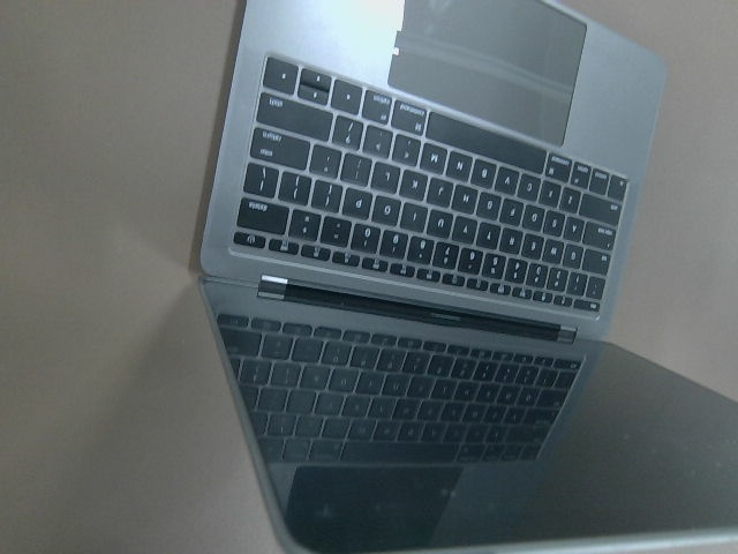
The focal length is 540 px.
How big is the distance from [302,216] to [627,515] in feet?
0.702

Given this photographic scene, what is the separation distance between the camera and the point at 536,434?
25.3cm

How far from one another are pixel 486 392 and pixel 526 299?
10.5 centimetres

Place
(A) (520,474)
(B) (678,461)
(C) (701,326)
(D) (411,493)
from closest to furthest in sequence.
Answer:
(D) (411,493)
(A) (520,474)
(B) (678,461)
(C) (701,326)

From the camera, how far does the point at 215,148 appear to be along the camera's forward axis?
29.5 cm

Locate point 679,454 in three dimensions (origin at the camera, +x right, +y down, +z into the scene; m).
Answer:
(0.147, 0.083, 0.254)

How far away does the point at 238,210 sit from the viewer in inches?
11.65

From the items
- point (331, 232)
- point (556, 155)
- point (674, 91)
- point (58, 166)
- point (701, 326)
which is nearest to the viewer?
point (58, 166)

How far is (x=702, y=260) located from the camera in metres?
0.465

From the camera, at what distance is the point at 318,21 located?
0.307m

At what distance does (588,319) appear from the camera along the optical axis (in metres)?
0.405

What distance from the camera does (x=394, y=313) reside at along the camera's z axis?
341 mm

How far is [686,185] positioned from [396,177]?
278 millimetres

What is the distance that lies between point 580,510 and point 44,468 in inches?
10.01

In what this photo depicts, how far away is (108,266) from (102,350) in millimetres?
44

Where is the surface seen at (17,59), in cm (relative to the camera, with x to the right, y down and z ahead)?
(-16.9, -10.6, 25.6)

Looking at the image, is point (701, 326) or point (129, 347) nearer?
point (129, 347)

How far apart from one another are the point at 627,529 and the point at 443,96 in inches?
10.30

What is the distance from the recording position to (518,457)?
0.712 feet

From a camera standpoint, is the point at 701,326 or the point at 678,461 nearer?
the point at 678,461

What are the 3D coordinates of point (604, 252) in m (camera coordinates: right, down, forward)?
(0.179, -0.021, 0.408)

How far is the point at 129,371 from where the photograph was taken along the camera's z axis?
0.285m

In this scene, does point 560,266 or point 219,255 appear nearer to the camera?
point 219,255
